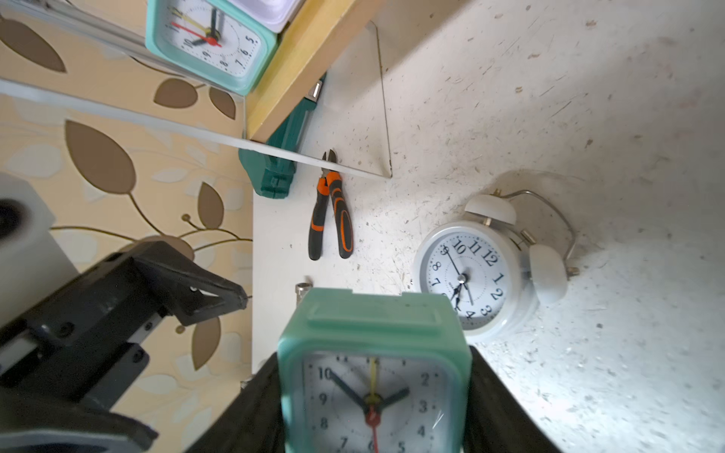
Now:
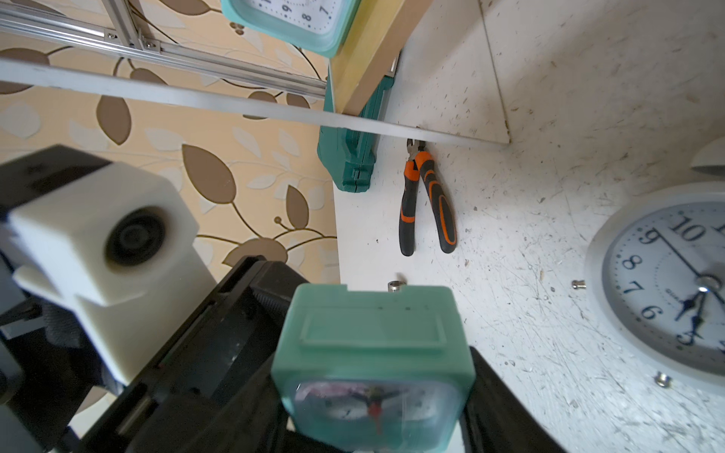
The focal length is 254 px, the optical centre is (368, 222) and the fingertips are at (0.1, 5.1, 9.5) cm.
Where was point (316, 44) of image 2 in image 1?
[232, 83]
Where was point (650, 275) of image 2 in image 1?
[443, 274]
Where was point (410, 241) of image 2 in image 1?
[318, 247]
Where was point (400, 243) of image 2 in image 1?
[308, 248]
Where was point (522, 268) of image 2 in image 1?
[393, 271]
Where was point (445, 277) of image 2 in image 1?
[342, 278]
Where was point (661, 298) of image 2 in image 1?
[447, 288]
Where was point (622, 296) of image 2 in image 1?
[431, 287]
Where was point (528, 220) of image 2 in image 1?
[398, 235]
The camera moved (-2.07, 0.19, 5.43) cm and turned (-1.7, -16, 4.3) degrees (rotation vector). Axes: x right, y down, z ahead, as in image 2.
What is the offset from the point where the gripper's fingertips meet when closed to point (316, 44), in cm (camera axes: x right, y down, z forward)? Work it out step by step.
Match in image 1: (232, 83)
Lens distortion: small
Without the rotation = (232, 83) rotated by (1.7, 16, -4.3) degrees = (303, 95)
Disparity in y = 95 − 44 = 51 px
Pixels from centre = 95 − 222 = -127 px
Depth = (focal length × move down − pixels from centre × move ahead) / disparity = (254 × 0.19 − (-127) × 5.43) / 51 = (48.26 − (-689.61)) / 51 = 737.87 / 51 = 14.5 cm
Right of the camera ≈ -3.0 cm
Down from the camera ≈ -9.5 cm
Offset = (right, down, depth) − fingertips = (-3.0, -9.5, 14.5) − (0.1, 5.1, 9.5) = (-3.1, -14.6, 5.0) cm
Between the fingers? no
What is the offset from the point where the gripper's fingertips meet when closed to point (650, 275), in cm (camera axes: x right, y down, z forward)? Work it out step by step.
Match in image 1: (443, 274)
Lens distortion: small
Without the rotation = (443, 274) rotated by (1.7, 16, -4.3) degrees = (533, 263)
Disparity in x = 533 − 650 = -117 px
Pixels from centre = 533 − 368 = 165 px
Depth = (focal length × move right − pixels from centre × move ahead) / disparity = (254 × (-2.07) − 165 × 5.43) / (-117) = (-525.78 − 895.95) / (-117) = -1421.73 / (-117) = 12.2 cm
Right of the camera = (x − centre x) × depth / focal length = (650 − 368) × 12.2 / 254 = 13.5 cm
Down from the camera = (y − centre y) × depth / focal length = (275 − 222) × 12.2 / 254 = 2.5 cm
Offset = (right, down, depth) − fingertips = (13.5, 2.5, 12.2) − (0.1, 5.1, 9.5) = (13.4, -2.6, 2.7) cm
Between the fingers? no
